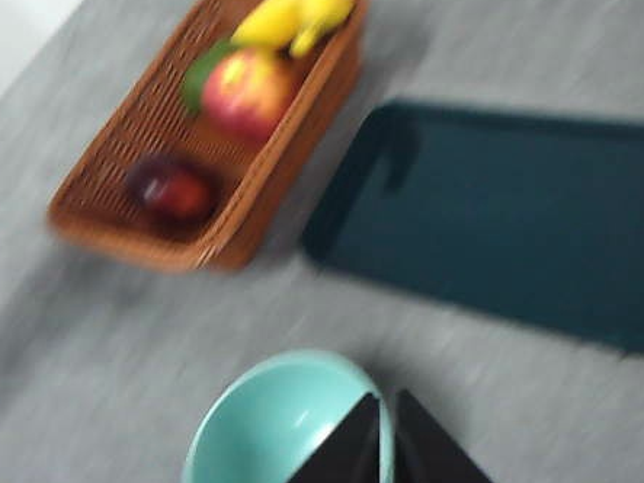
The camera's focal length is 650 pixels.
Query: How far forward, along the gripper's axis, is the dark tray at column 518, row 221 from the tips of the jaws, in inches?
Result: The dark tray at column 518, row 221: 12.0 inches.
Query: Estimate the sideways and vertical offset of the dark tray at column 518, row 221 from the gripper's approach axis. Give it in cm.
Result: The gripper should go 8.8 centimetres to the right and 6.3 centimetres down.
